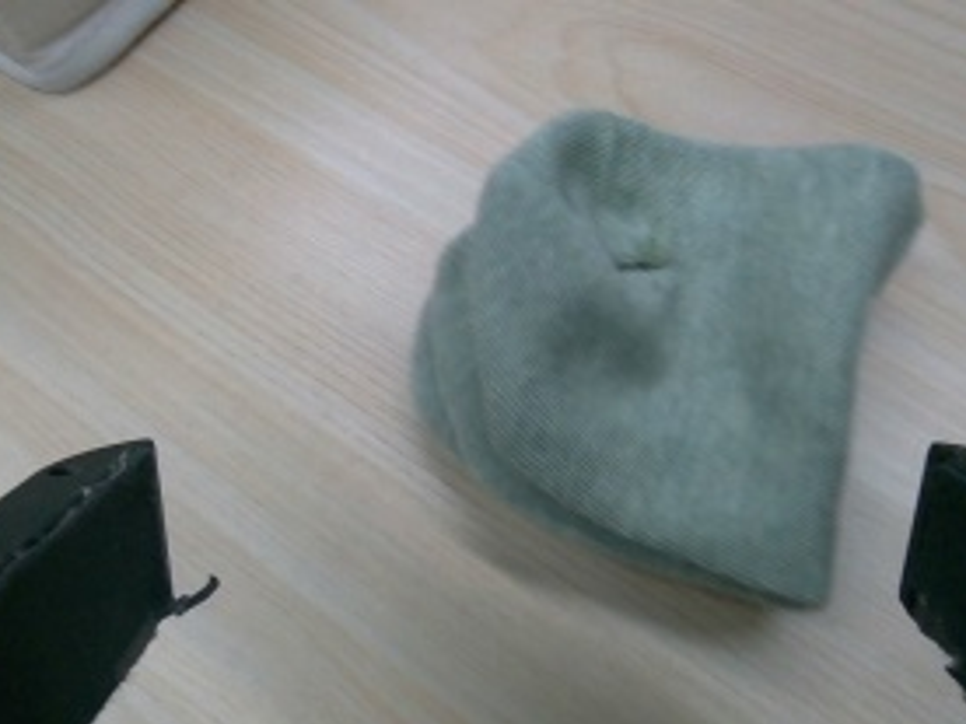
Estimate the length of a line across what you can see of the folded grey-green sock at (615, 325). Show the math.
Actual size ≈ 7.4 cm
Edges: (436, 282), (854, 383)
Size in the image = √((854 − 436)² + (383 − 282)²) = 430 px
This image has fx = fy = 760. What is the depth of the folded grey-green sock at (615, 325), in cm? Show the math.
Distance = focal length × actual size ÷ size in the image = 760 × 7.4 ÷ 430 = 13.1 cm
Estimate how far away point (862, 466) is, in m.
0.150
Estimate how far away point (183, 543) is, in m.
0.153
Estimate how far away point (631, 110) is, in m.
0.183
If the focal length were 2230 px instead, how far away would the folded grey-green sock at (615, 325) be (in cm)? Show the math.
Distance = focal length × actual size ÷ size in the image = 2230 × 7.4 ÷ 430 = 38.4 cm
